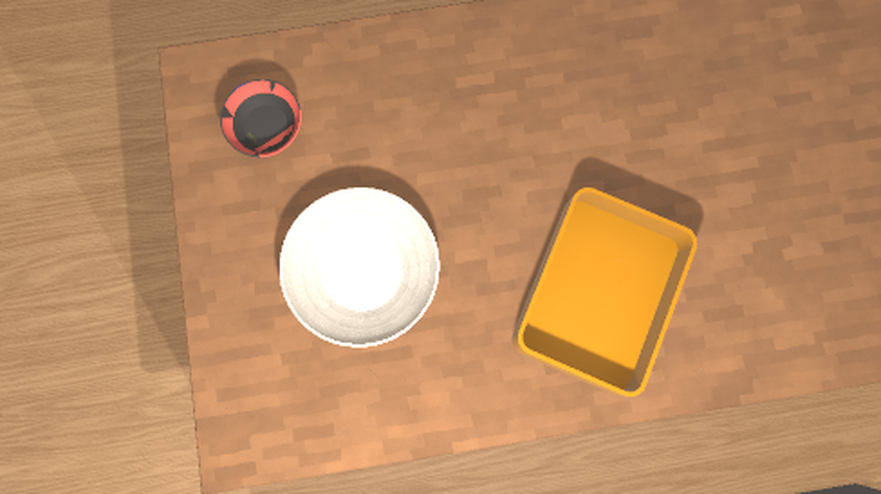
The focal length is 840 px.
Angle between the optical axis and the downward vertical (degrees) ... 8 degrees
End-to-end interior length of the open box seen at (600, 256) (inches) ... 8.3in
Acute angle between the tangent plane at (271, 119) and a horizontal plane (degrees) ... 0 degrees
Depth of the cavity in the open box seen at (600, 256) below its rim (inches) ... 2.4in
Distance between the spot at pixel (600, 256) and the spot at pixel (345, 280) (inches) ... 13.2in
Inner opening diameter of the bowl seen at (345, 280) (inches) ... 7.6in
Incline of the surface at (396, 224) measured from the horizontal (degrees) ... 44 degrees
